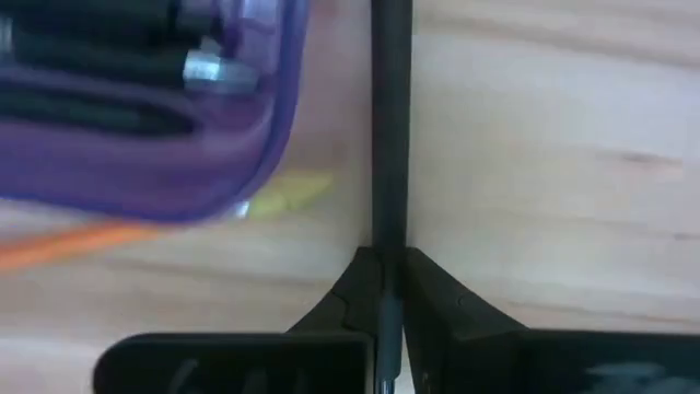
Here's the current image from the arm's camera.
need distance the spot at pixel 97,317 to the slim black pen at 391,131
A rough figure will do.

Roughly 10 cm.

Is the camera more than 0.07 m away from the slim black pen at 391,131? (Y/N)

Y.

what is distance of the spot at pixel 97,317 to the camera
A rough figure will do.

Roughly 10 cm.

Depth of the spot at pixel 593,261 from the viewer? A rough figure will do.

Roughly 11 cm.

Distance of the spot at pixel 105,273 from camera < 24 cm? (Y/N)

Y.

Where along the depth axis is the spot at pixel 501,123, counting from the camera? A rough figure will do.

Roughly 9 cm.

